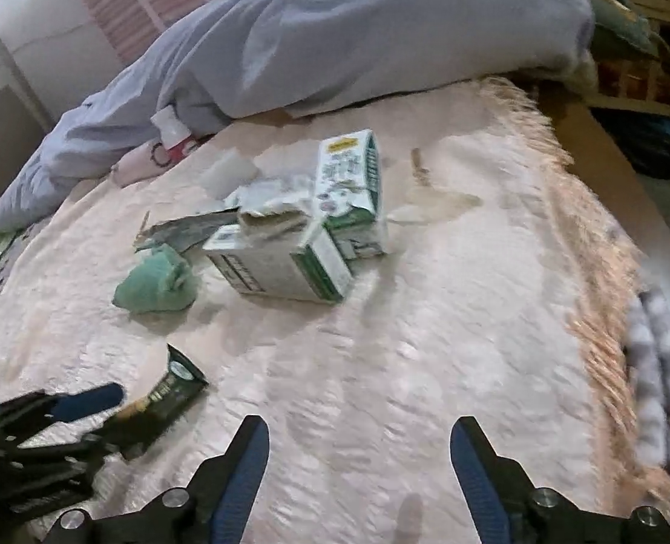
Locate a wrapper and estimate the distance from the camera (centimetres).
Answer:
(175, 384), 22 cm
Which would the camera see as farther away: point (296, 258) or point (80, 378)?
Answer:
point (80, 378)
